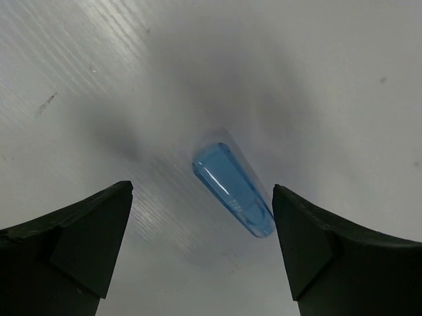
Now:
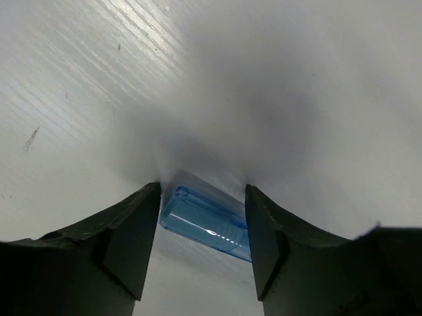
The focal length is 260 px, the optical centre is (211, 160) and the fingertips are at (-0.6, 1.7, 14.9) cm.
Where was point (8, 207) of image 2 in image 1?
[7, 168]
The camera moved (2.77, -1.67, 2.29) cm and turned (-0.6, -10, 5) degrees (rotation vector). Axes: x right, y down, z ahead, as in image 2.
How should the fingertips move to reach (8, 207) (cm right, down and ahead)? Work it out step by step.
Match in image 1: (7, 168)
Lens distortion: small
Corrected for the turn = (7, 168) rotated by (0.6, 10, -5) degrees = (73, 179)
Parallax in x = 73 − 8 = 65 px
Pixels from centre = 73 − 211 = -138 px
Depth = (focal length × move right − pixels from centre × move ahead) ÷ parallax = (260 × 2.77 − (-138) × 2.29) ÷ 65 = (720.2 − (-316.02)) ÷ 65 = 1036.22 ÷ 65 = 15.9 cm
Right of the camera ≈ -12.6 cm
Down from the camera ≈ 2.9 cm
Offset = (right, down, depth) − fingertips = (-12.6, 2.9, 15.9) − (-0.6, 1.7, 14.9) = (-12.0, 1.2, 1.0) cm
Between the fingers? no
